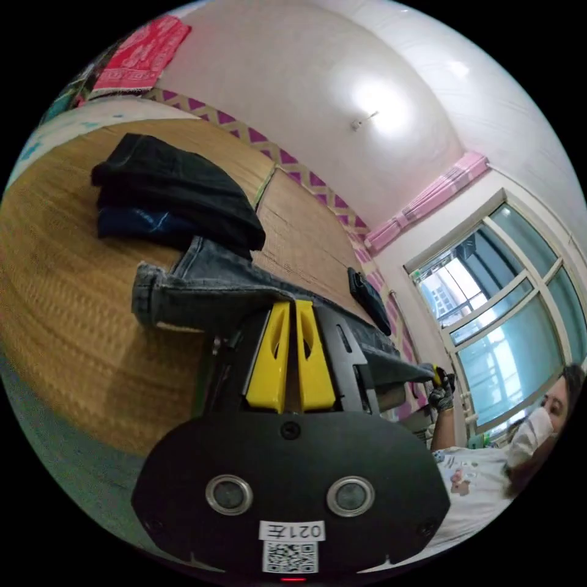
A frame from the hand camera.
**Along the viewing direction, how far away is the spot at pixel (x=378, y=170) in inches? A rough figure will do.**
59 inches

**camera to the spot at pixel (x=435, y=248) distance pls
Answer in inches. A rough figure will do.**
58 inches

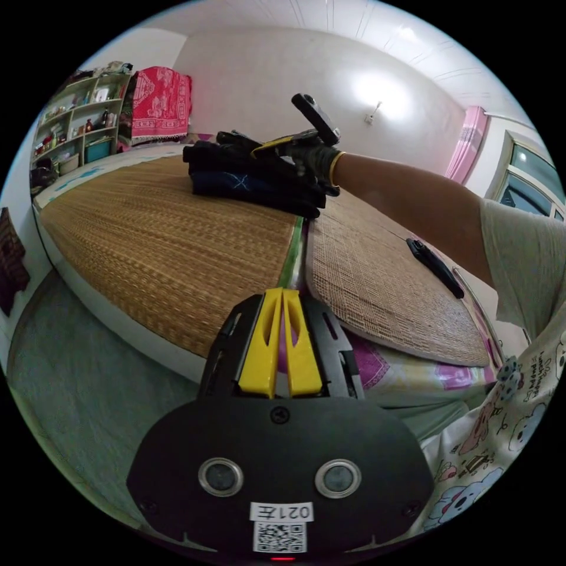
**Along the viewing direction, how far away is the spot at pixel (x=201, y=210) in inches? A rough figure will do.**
12 inches

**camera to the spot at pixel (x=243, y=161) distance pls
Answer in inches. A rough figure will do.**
14 inches

